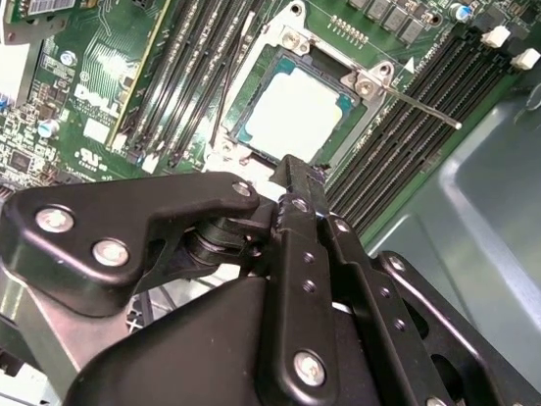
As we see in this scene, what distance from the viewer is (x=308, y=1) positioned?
18.9 cm

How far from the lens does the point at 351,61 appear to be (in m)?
0.201

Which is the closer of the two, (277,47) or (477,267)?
(477,267)

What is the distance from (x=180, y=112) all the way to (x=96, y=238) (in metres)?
0.161

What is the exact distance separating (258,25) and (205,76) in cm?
3.8

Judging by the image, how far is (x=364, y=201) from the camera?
9.55 inches

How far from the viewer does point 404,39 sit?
19.2 cm

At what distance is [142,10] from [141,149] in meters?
0.072

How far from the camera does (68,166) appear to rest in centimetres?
24.2

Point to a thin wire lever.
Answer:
(442,118)

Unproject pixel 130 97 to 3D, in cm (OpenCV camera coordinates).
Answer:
(-6.7, -5.1, 18.5)

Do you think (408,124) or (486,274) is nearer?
(486,274)

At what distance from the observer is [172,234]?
9.3 centimetres

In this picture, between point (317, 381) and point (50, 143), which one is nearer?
point (317, 381)

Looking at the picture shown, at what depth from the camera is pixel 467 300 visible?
0.170 metres

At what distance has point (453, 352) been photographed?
9.7cm

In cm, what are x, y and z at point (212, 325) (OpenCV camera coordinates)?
(-1.1, 2.2, 7.1)

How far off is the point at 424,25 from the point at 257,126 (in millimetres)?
99
